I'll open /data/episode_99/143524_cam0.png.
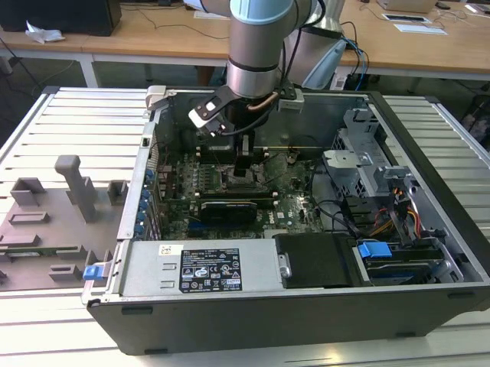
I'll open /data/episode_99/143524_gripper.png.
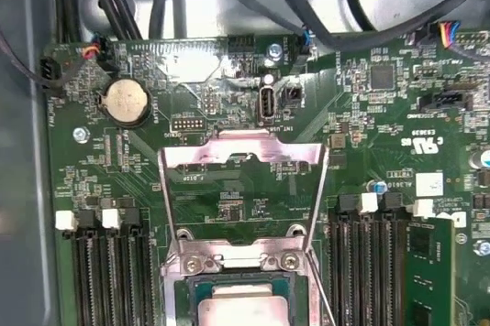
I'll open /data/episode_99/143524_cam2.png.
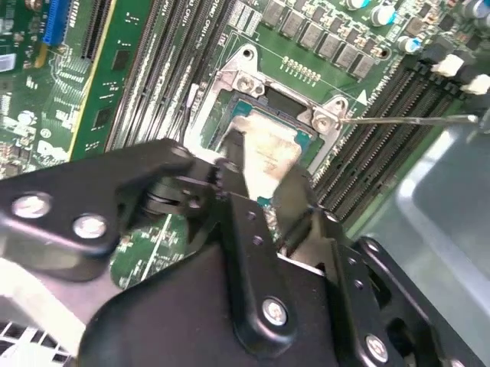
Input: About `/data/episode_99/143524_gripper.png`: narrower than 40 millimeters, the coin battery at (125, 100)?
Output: yes
